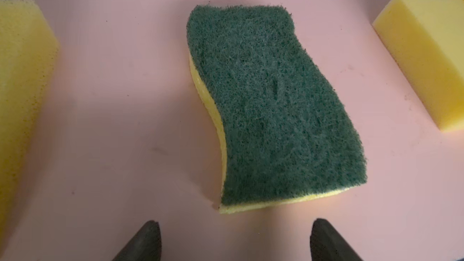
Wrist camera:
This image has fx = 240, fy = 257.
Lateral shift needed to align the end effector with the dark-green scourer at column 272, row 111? Right by 0.019 m.
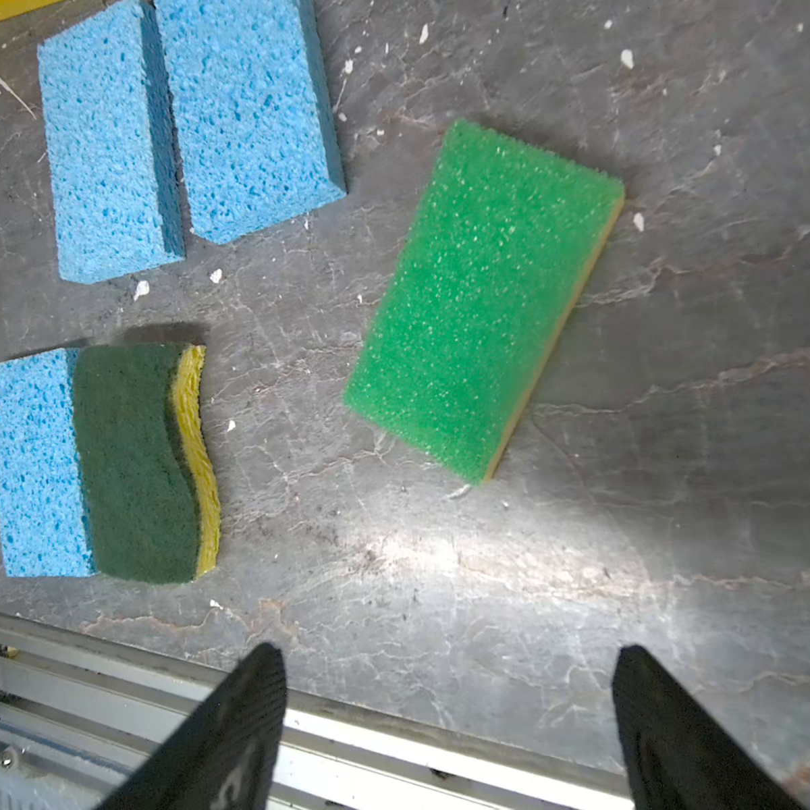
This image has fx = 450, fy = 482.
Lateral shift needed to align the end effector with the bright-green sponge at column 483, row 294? Right by 0.014 m.
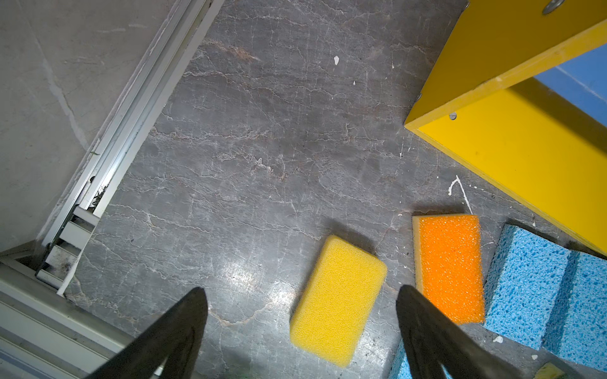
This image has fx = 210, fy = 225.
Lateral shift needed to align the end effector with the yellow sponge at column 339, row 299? Right by 0.041 m.
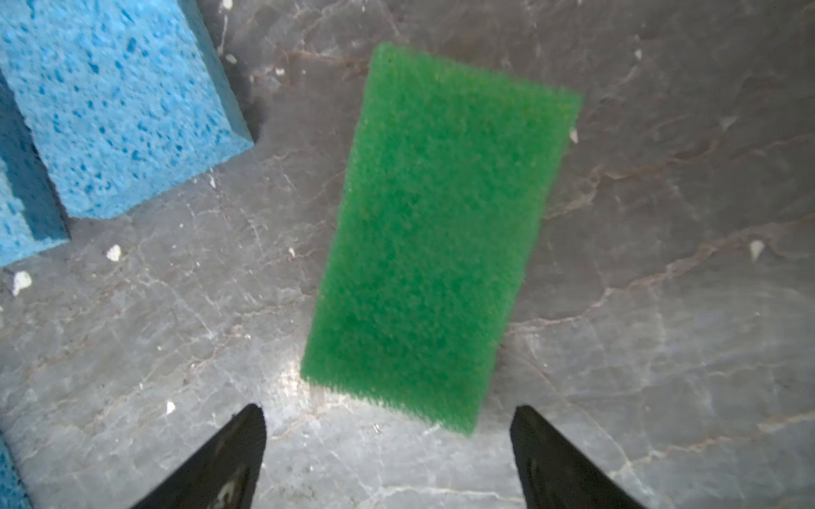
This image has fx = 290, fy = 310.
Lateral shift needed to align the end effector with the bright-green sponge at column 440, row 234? Right by 0.019 m.
